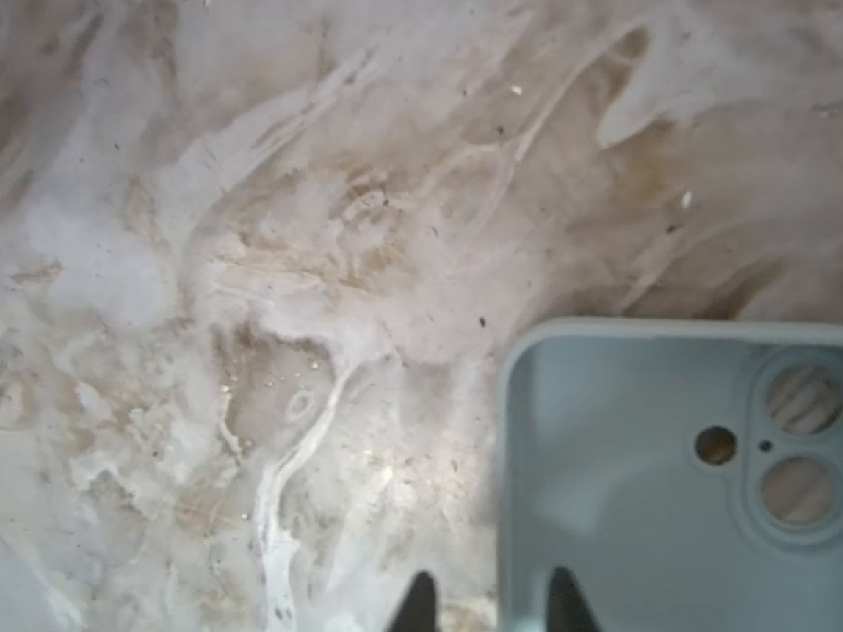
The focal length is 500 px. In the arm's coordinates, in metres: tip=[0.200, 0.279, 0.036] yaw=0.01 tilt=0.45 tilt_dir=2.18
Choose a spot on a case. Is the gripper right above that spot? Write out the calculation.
Case: at (677, 603)
Where the gripper would land: (511, 542)
Gap right in the image ≈ 0.036 m
Gap up in the image ≈ -0.009 m
Image right, in the arm's axes = (cos(yaw), sin(yaw)) = (cos(0.01), sin(0.01)) = (1.000, 0.010)
Image up, in the arm's axes = (-sin(yaw), cos(yaw)) = (-0.010, 1.000)
Move = gap right * image right + gap up * image up = 0.036 * (1.000, 0.010) + (-0.009) * (-0.010, 1.000) = (0.036, -0.009) m
Goal = tip + move = (0.200, 0.279) + (0.036, -0.009) = (0.236, 0.270) m
Distance to move = sqrt(0.036^2 + (-0.009)^2) = 0.037 m
Lined up (within 0.02 m)? 0.037 >= 0.02, so no
